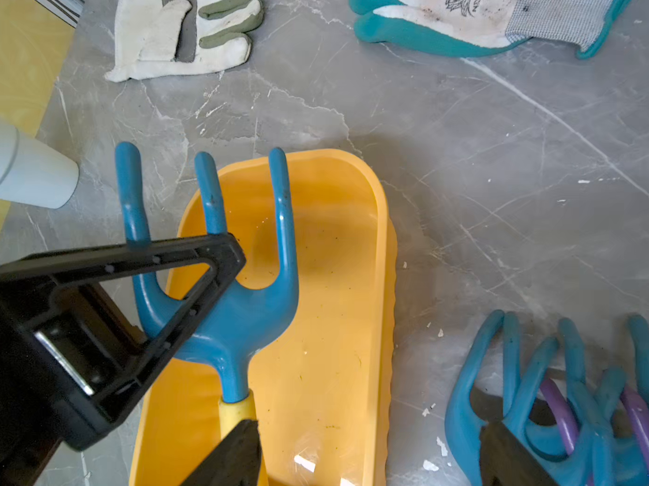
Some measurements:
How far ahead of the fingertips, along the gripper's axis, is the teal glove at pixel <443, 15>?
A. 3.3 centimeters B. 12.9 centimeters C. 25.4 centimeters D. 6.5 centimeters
C.
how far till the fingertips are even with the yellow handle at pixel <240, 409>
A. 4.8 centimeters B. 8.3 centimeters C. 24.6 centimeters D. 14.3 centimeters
A.
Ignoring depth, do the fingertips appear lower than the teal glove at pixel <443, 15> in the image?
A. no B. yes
B.
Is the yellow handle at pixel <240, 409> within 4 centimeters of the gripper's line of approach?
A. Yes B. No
B.
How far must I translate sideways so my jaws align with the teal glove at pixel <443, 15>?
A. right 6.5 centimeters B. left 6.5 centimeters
A.
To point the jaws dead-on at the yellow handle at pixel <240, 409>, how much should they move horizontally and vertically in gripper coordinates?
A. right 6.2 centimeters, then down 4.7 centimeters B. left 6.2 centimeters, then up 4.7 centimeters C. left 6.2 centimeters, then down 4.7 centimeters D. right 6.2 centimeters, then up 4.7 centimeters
C.
